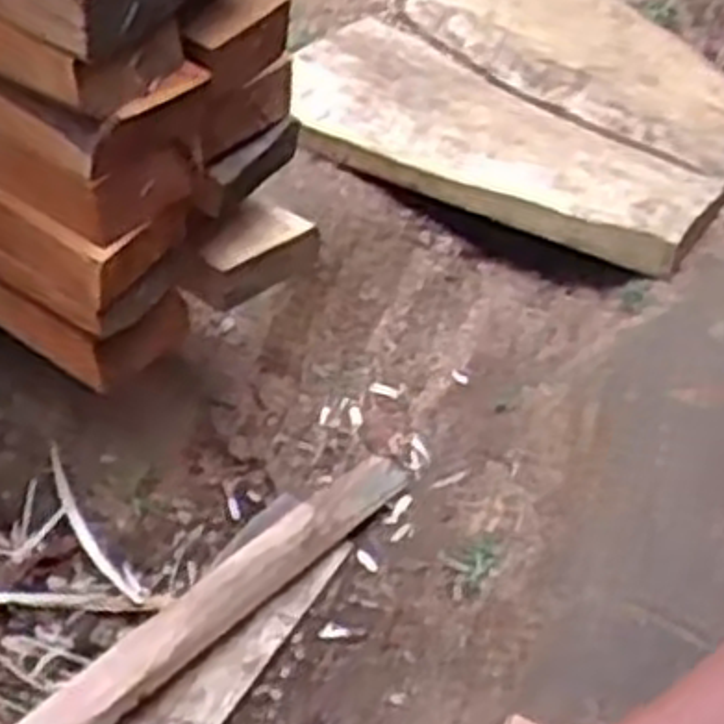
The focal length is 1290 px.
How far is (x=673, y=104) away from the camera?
72.46 inches

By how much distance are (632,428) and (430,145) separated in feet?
1.643

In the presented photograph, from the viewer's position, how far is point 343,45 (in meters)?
1.838

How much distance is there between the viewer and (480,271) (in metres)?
1.730

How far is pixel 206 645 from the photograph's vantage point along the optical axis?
128.8 cm

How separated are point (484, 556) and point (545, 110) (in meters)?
0.735

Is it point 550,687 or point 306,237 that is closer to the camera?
point 550,687

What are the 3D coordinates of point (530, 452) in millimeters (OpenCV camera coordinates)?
(193, 103, 1473)

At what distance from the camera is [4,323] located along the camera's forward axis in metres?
1.244

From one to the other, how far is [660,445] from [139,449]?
0.571 m

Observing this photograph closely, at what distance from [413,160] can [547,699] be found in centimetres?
77.5

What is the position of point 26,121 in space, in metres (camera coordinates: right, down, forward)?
(-0.268, -0.192, 1.026)

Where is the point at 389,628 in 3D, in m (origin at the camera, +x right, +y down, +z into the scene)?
(0.029, 0.275, 1.348)

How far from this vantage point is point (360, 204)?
169.4 cm

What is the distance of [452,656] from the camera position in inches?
50.76

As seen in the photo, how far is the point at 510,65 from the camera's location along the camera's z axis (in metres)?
1.888

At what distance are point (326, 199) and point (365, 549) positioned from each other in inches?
19.69

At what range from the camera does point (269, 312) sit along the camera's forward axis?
1515 mm

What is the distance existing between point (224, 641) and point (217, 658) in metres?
0.017

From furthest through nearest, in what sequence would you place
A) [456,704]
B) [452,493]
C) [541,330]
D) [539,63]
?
[539,63] > [541,330] > [452,493] > [456,704]

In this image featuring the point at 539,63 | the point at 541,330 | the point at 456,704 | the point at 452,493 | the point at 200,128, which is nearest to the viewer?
the point at 200,128

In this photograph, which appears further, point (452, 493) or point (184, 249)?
point (452, 493)

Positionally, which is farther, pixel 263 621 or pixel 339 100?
pixel 339 100
